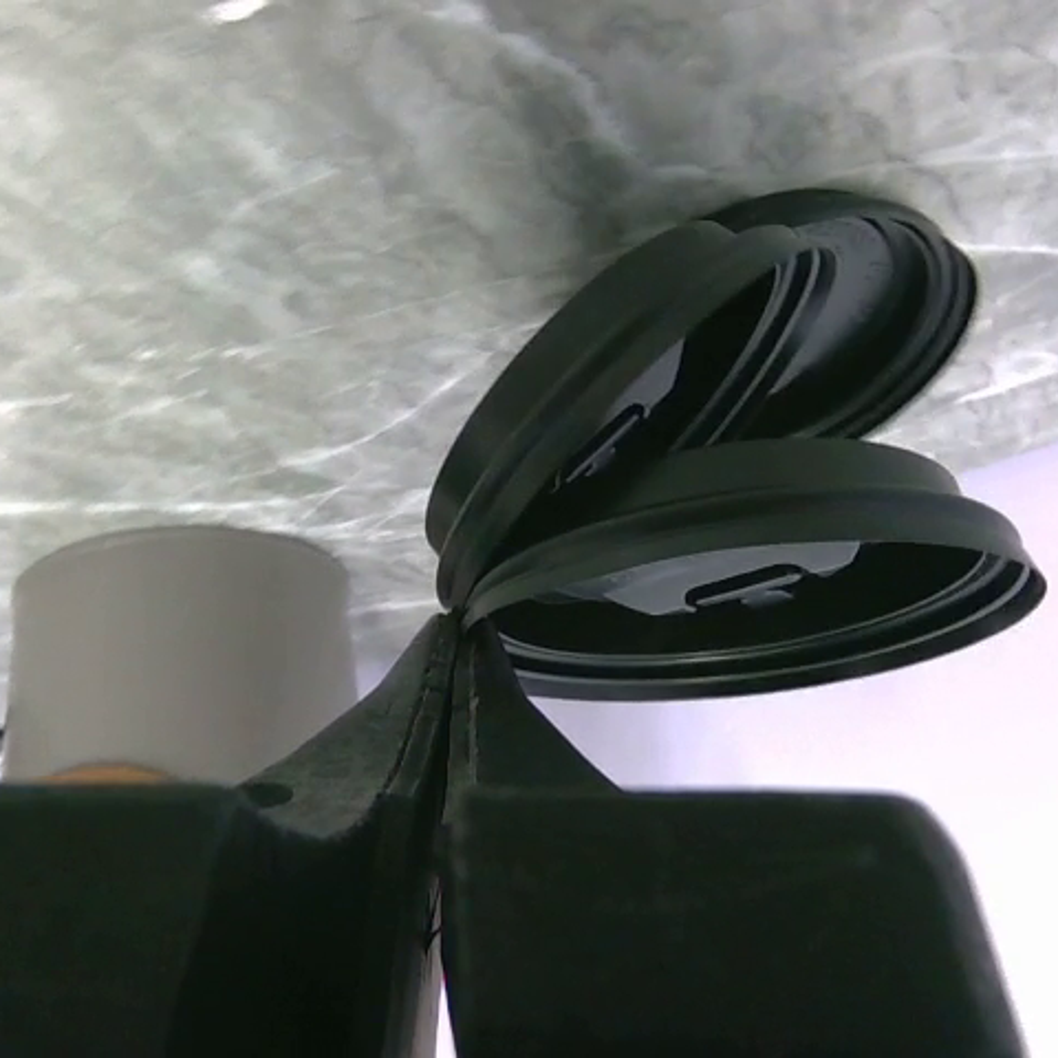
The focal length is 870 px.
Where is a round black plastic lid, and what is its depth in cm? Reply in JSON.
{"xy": [754, 567], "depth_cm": 16.8}
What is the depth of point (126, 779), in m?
0.218
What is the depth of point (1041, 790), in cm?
30.8
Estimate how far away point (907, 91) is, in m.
0.156
